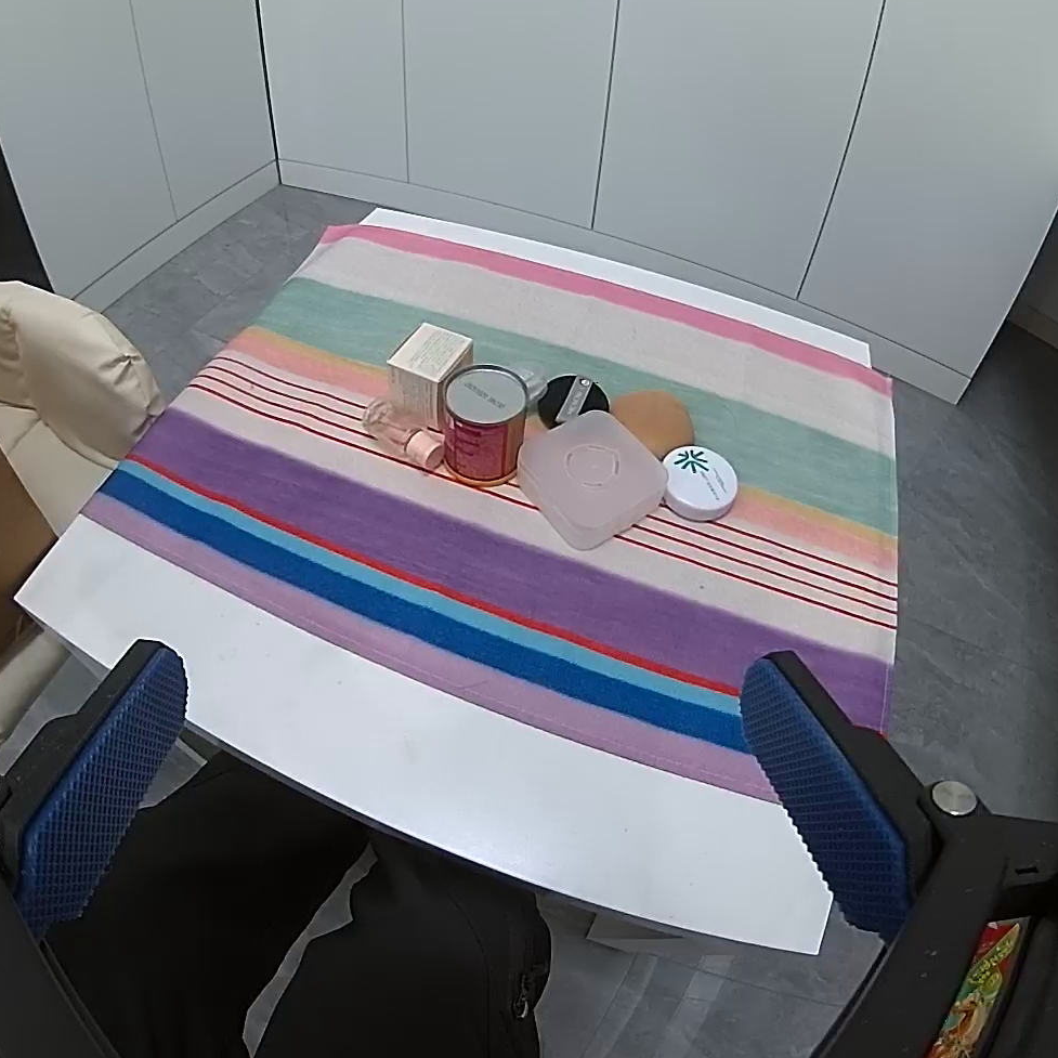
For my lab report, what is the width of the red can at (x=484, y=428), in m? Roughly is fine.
0.05 m.
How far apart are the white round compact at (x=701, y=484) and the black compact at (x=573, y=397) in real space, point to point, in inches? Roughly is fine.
5 in.
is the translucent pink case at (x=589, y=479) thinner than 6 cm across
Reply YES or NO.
NO.
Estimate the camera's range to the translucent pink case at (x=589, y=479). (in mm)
427 mm.
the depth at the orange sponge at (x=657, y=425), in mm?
473 mm.
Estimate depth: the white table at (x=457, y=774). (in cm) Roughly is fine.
33 cm.
